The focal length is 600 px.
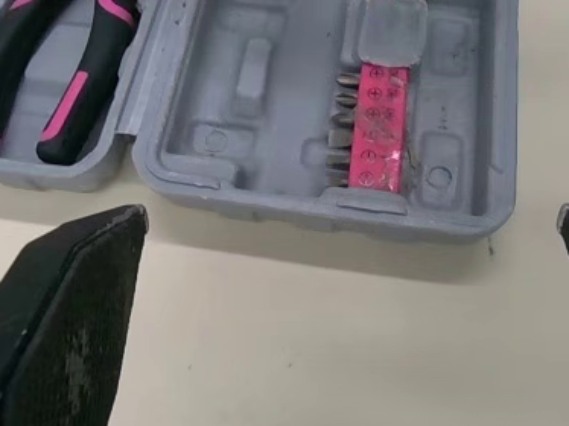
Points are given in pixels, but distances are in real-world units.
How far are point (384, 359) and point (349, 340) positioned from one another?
12 mm

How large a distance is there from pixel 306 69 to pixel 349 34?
0.019m

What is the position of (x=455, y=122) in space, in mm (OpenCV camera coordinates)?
(59, -31, 204)

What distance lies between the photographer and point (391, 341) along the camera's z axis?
0.608 ft

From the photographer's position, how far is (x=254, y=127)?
20.5 centimetres

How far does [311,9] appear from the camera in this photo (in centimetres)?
22.0

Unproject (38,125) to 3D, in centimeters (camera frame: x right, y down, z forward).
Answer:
(-8.4, -3.0, 20.8)

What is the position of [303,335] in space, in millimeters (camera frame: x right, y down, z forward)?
(6, 37, 187)

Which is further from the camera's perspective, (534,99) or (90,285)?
(534,99)

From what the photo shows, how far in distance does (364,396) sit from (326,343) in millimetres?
19

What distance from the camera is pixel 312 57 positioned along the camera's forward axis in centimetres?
21.4

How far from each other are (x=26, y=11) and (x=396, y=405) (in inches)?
7.24

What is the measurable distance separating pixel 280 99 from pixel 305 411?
4.01 inches

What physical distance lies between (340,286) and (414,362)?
0.104 ft

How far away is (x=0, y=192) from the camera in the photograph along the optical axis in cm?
20.9

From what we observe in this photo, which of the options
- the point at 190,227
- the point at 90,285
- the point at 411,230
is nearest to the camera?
the point at 90,285

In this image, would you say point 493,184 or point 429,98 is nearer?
point 493,184

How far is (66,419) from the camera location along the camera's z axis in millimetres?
70

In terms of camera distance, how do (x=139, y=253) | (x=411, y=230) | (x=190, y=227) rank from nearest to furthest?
(x=139, y=253)
(x=411, y=230)
(x=190, y=227)

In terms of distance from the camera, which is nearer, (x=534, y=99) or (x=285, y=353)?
(x=285, y=353)

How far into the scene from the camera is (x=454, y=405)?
0.179m

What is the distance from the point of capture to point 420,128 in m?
0.204

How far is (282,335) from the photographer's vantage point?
18.7 centimetres
